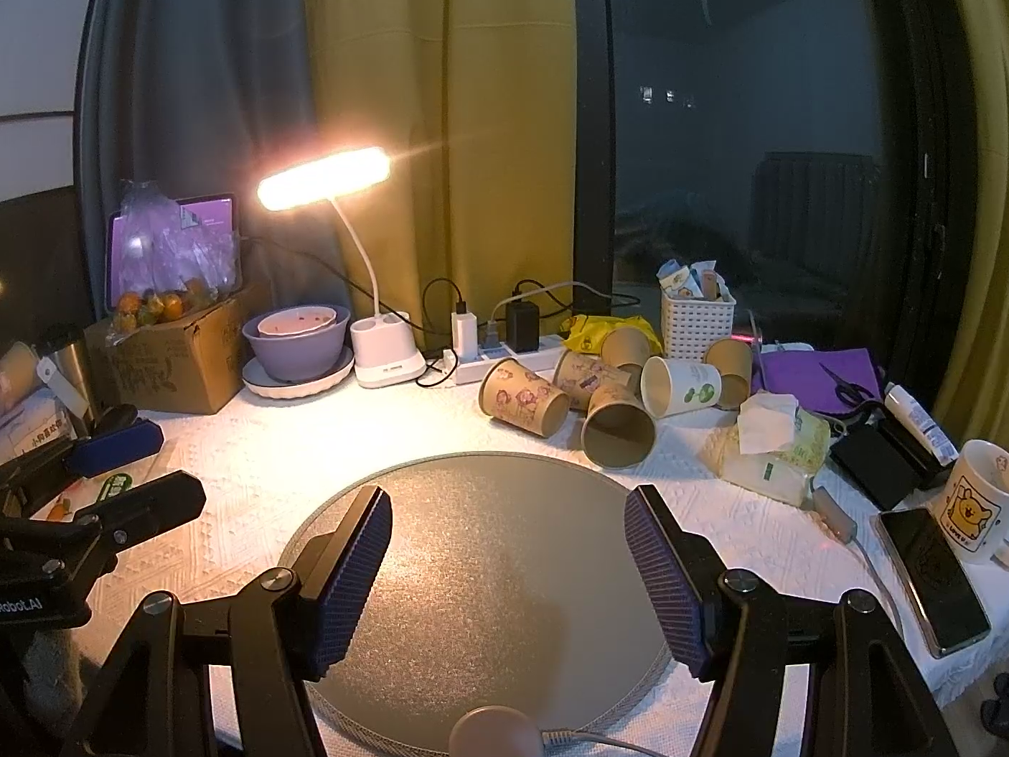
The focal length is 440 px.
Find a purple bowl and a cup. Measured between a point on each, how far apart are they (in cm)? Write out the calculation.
Purple bowl: at (300, 357), depth ~ 54.9 cm
Cup: at (515, 396), depth ~ 46.2 cm
Gap across the image ~ 29.1 cm
Depth gap = 54.9 - 46.2 = 8.7 cm
Total distance = sqrt(gap across the image**2 + depth gap**2) = sqrt(29.1**2 + 8.7**2) = 30.4 cm
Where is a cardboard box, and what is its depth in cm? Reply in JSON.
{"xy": [184, 367], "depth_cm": 46.8}
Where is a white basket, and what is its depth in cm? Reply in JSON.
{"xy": [691, 324], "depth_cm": 56.3}
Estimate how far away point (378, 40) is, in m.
0.435
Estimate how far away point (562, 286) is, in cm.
65.4
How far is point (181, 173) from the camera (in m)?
0.524
